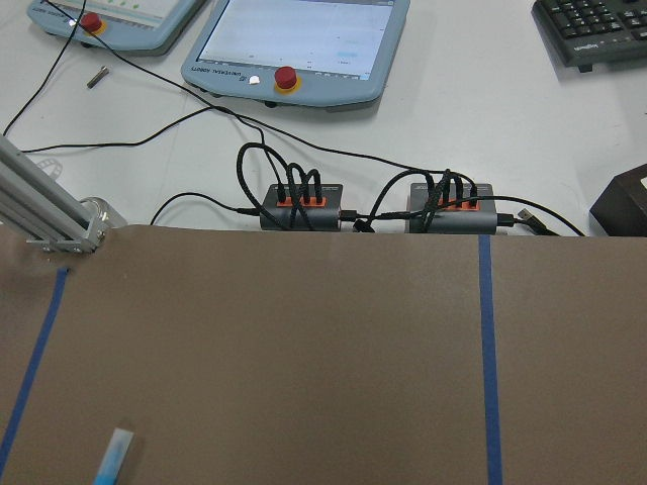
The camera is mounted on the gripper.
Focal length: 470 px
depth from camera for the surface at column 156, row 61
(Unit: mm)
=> That's 741 millimeters.
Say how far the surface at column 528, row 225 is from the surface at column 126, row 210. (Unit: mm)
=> They're about 505 millimeters apart.
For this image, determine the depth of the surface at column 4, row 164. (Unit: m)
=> Around 0.357 meters.
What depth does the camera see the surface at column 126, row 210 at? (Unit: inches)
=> It's 24.5 inches away.
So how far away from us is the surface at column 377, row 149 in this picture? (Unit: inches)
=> Depth: 24.1 inches.
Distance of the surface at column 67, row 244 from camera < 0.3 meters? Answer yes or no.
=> no
